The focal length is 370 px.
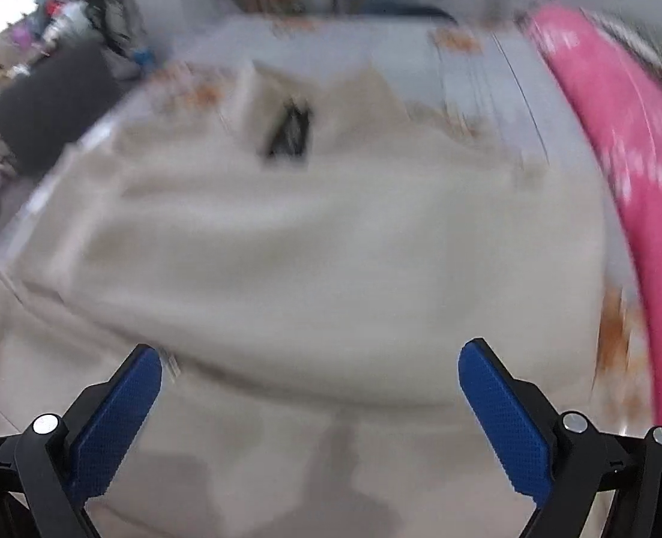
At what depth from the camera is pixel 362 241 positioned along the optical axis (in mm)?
229

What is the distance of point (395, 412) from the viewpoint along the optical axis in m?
0.173

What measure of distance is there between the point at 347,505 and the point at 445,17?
1.735 meters

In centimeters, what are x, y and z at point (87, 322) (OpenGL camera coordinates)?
(-16.2, -3.9, -20.8)

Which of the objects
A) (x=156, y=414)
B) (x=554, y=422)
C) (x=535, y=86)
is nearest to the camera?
(x=554, y=422)

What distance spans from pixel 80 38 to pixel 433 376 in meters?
1.624

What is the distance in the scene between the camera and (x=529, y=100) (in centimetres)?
34.9

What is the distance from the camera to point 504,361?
17.1cm

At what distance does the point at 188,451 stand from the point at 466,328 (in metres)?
0.160

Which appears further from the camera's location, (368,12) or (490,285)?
(368,12)

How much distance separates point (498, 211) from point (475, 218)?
2.1 cm

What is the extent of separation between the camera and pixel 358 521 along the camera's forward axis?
14.7 cm

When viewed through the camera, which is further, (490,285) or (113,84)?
(113,84)

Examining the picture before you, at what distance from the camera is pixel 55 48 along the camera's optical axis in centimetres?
95.1

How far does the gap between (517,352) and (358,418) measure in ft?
0.290

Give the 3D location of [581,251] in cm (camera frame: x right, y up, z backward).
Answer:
(16.8, 0.9, -20.6)

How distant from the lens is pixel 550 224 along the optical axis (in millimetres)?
224

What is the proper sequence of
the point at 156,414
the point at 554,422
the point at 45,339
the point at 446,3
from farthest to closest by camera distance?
the point at 446,3, the point at 45,339, the point at 156,414, the point at 554,422

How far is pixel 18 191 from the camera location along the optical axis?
3.582 feet

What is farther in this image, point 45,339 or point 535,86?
point 535,86

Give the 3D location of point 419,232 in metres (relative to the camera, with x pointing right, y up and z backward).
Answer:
(0.056, 0.023, -0.230)

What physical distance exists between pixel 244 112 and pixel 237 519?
31.2cm

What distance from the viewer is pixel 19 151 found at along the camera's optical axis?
1.041 metres
